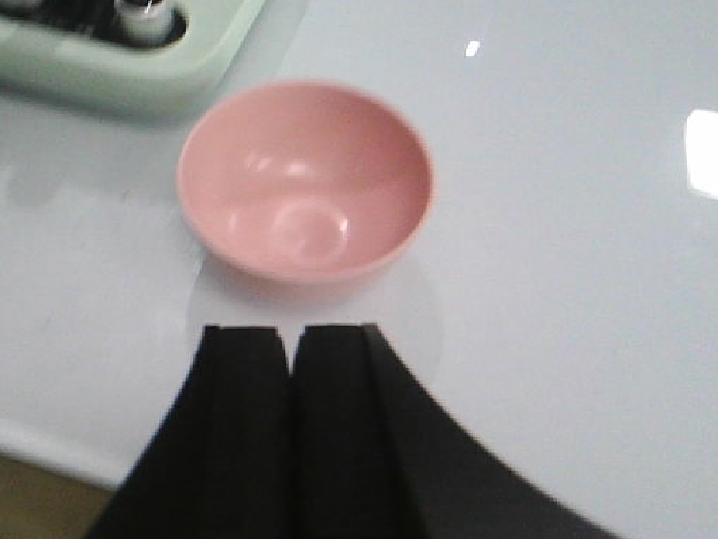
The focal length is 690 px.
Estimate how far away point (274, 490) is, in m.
0.07
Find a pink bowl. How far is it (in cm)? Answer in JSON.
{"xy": [305, 178], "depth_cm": 42.0}
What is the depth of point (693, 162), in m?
0.46
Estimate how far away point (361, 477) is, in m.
0.08
